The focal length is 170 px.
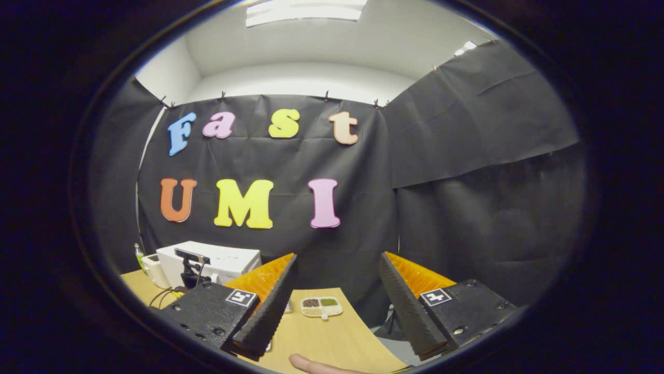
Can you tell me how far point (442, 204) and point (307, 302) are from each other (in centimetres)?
77.7

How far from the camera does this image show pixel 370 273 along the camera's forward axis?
35.11 inches

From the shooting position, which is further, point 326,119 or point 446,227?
point 326,119

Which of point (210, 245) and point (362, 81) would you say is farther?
point (362, 81)

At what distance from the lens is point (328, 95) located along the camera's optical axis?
1.071 meters

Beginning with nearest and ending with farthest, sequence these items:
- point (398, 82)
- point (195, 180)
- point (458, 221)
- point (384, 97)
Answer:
point (458, 221) → point (195, 180) → point (384, 97) → point (398, 82)

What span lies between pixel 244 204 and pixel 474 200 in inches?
43.13

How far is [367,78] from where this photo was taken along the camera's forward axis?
1570 mm

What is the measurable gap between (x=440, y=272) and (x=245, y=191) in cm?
111.6

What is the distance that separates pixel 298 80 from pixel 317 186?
4.599 feet

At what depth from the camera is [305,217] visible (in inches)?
33.77

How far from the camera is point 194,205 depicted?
704 millimetres

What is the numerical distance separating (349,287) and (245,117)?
4.511 ft

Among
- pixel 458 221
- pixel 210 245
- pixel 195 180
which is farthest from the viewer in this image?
pixel 195 180

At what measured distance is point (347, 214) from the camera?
930 millimetres

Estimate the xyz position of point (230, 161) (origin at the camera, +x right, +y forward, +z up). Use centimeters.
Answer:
(-59.9, 82.0, 18.8)

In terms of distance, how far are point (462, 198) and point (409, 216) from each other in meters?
0.359

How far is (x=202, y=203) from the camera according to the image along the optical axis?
726 millimetres

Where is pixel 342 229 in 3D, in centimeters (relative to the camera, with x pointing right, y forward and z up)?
(5.2, 90.5, -24.9)

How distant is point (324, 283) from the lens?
2.681 ft

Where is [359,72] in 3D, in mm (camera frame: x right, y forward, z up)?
(329, 1583, 1693)

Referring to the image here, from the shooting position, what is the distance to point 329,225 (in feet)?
2.828
